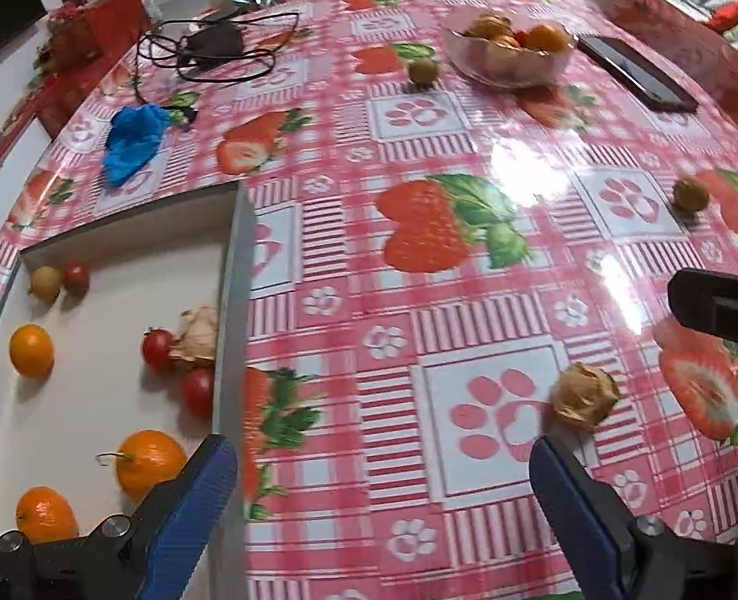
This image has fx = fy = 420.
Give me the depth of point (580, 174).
about 24.8 cm
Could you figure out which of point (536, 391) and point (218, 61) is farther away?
point (218, 61)
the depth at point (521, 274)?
about 21.0 cm
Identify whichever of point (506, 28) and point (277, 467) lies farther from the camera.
point (506, 28)
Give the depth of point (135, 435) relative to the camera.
about 15.5 cm
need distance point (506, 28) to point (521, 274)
about 26.7 cm
